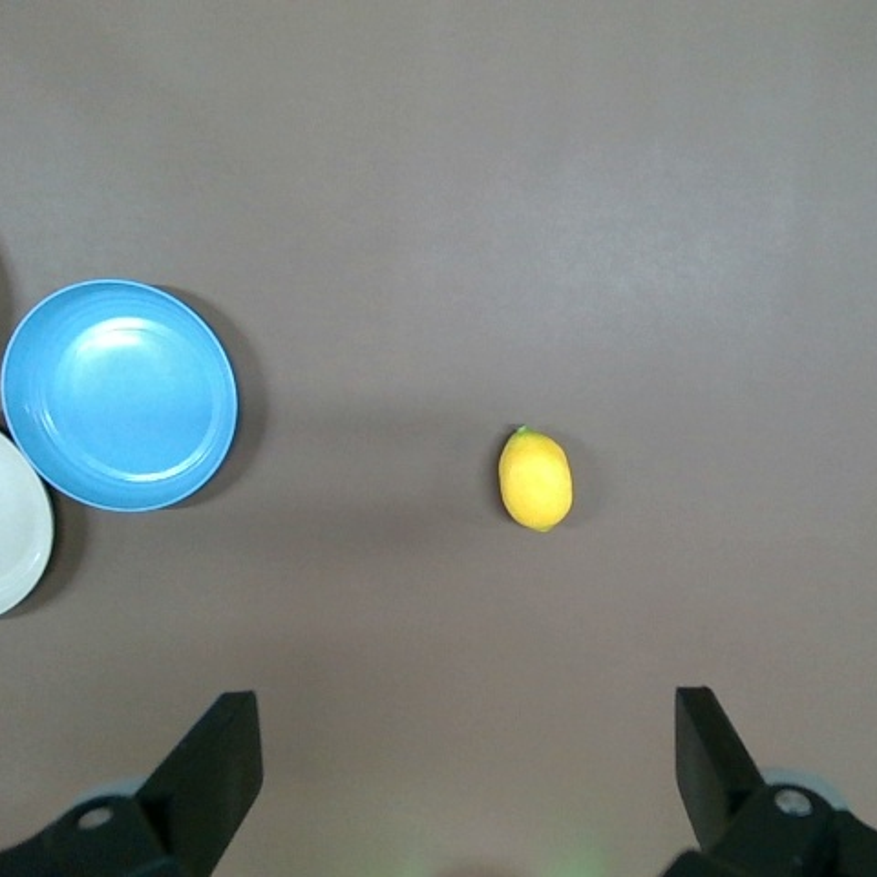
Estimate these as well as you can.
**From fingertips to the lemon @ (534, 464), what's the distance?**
16.1 in.

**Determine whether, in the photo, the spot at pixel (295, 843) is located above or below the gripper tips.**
Below.

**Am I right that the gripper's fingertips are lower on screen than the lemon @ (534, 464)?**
Yes.

